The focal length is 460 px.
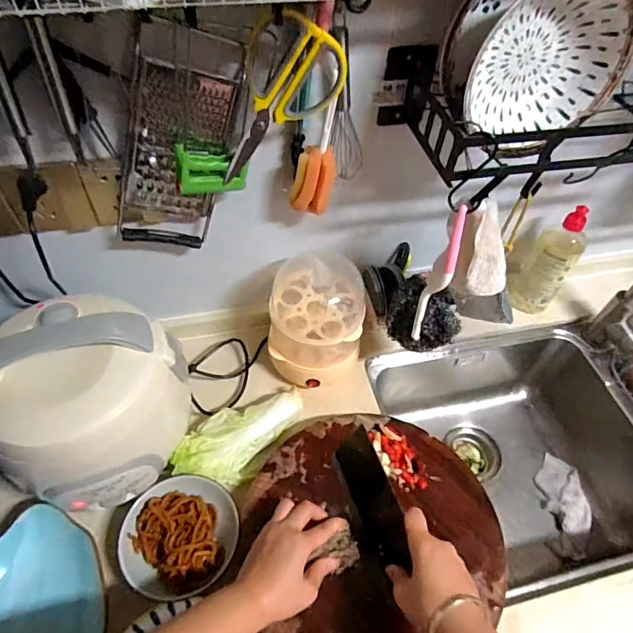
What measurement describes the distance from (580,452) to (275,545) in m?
0.68

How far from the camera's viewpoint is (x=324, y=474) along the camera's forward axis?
603mm

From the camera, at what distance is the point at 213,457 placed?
1.998ft

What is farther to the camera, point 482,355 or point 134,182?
point 482,355

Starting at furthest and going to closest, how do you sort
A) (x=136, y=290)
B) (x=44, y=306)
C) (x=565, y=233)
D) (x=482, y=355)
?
(x=482, y=355)
(x=565, y=233)
(x=136, y=290)
(x=44, y=306)

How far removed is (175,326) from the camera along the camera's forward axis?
2.394 ft

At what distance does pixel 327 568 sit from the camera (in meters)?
0.51

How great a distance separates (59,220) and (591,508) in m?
0.96

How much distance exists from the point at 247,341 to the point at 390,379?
0.28m

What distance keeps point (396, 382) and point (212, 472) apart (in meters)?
0.41

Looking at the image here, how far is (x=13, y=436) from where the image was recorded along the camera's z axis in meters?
0.49

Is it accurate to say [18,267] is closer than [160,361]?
No

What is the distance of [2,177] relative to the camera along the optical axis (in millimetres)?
519

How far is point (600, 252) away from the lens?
936mm

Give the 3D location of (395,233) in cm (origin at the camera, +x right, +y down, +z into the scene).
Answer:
(12.9, -13.4, 74.3)

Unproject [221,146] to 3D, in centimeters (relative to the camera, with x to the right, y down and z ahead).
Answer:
(-11.1, -19.9, 53.5)

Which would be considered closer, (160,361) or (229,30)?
(229,30)

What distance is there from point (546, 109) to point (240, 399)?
0.56m

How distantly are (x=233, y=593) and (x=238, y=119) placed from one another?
0.49m

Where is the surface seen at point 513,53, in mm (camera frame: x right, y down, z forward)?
(202, -270, 471)

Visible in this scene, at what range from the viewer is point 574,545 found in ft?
2.55

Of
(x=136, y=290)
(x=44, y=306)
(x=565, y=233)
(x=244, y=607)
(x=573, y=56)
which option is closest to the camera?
(x=244, y=607)

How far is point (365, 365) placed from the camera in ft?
2.55
